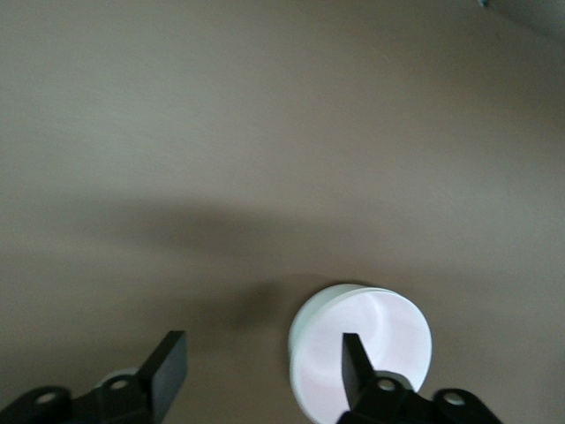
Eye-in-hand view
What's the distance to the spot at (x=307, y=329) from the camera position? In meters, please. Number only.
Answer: 0.283
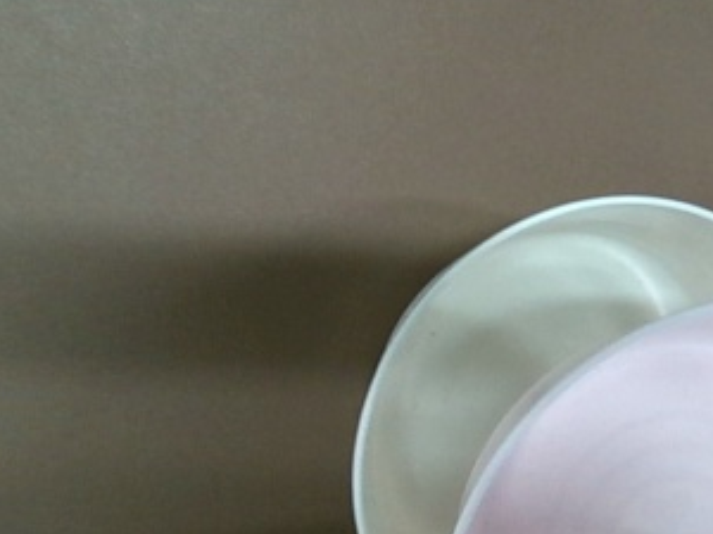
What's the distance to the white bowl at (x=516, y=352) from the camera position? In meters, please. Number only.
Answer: 0.233
